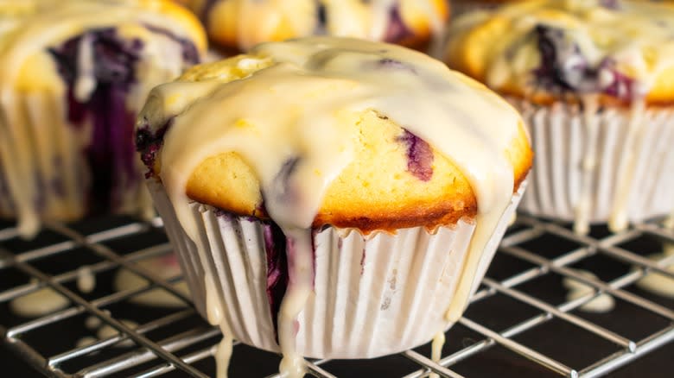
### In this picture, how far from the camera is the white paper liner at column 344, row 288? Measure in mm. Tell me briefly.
Approximately 261 millimetres.

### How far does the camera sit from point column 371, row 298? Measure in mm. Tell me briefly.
Close to 264 millimetres.

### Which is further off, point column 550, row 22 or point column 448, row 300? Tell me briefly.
The more distant is point column 550, row 22.

